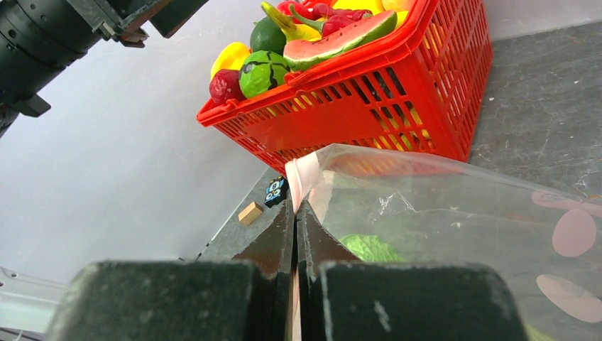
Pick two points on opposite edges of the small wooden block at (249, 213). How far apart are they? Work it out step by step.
Real span ~ 5.5 cm
Edges: (241, 222), (258, 205)
Span in pixels = sqrt((258 - 241)**2 + (222 - 205)**2) = 24 px
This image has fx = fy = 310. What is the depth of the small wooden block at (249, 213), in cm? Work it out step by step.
Distance from the camera = focal length * real span / span in pixels = 310 * 5.5 / 24 = 71.0 cm
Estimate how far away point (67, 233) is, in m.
0.66
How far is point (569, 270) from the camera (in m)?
0.28
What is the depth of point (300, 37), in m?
0.45
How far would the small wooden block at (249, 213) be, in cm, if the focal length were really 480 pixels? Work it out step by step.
Distance from the camera = focal length * real span / span in pixels = 480 * 5.5 / 24 = 110.0 cm
